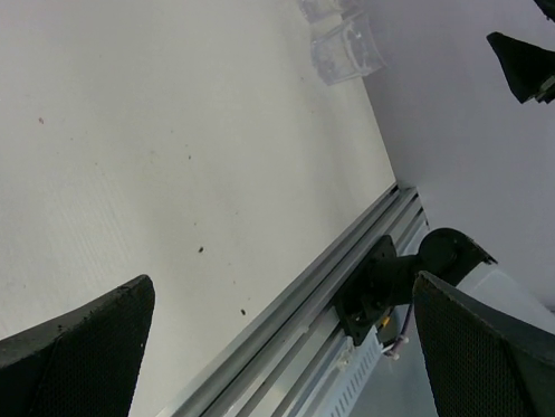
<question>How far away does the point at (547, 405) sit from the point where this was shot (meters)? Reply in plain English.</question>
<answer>About 0.070 metres from the camera.</answer>
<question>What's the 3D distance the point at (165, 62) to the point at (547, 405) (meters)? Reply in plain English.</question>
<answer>Just about 0.371 metres.</answer>
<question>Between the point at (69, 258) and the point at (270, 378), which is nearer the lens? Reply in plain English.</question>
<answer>Going with the point at (69, 258).</answer>
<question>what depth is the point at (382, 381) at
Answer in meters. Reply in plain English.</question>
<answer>Close to 0.556 metres.</answer>
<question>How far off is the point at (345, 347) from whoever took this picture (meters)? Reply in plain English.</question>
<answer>0.500 metres or so.</answer>
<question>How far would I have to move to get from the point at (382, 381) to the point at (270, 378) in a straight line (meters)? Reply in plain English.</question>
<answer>Around 0.228 metres.</answer>
